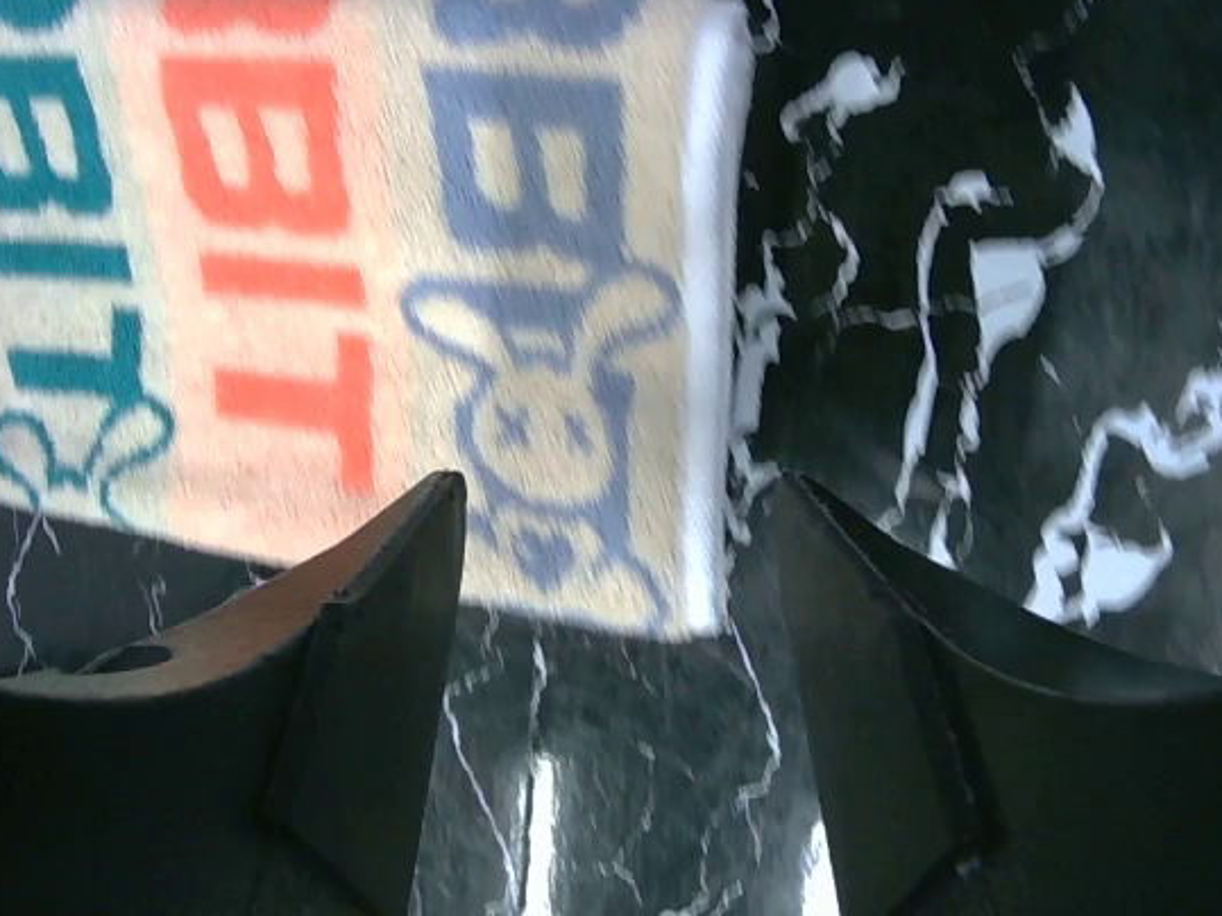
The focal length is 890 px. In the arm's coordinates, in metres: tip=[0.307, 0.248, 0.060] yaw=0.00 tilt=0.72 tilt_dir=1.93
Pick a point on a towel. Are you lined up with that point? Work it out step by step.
Towel: at (259, 252)
Spot straight below the gripper: (667, 447)
Error right in the picture ≈ -0.088 m
Error up in the picture ≈ 0.039 m
Picture right, in the arm's axes = (cos(yaw), sin(yaw)) = (cos(0.00), sin(0.00)) = (1.000, 0.000)
Picture up, in the arm's axes = (-sin(yaw), cos(yaw)) = (0.000, 1.000)
Move = error right × picture right + error up × picture up = -0.088 × (1.000, 0.000) + 0.039 × (0.000, 1.000) = (-0.088, 0.039) m
Goal = tip + move = (0.307, 0.248) + (-0.088, 0.039) = (0.219, 0.287) m
Length of the move = √((-0.088)² + 0.039²) = 0.096 m
Lined up (within 0.02 m)? 0.096 ≥ 0.02, so no
